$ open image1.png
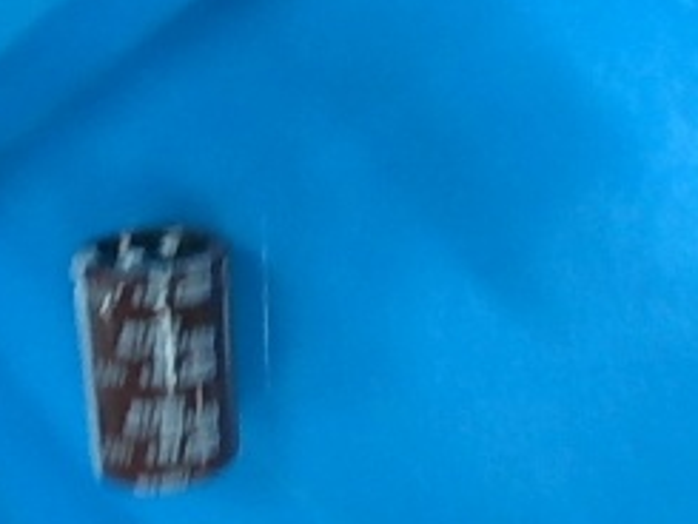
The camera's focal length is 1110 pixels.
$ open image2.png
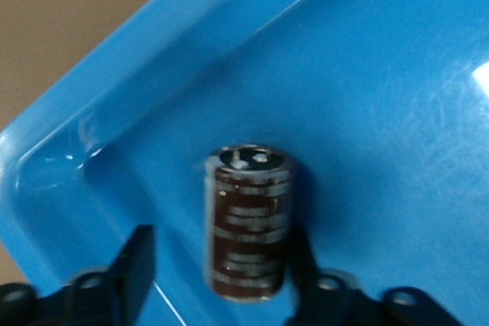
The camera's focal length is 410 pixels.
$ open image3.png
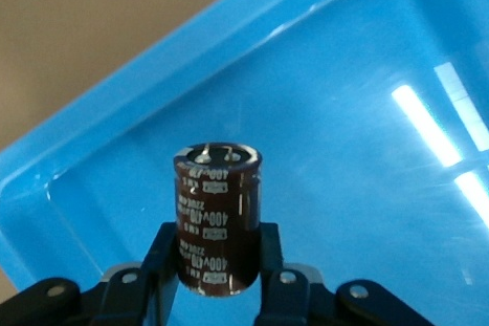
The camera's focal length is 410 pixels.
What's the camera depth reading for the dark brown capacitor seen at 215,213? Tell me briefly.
Around 0.124 m.
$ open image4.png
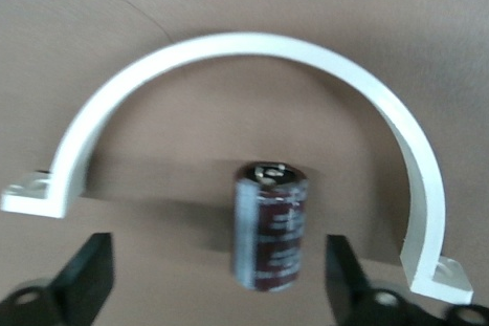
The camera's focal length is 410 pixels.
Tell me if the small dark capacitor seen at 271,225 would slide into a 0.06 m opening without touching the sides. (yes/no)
yes
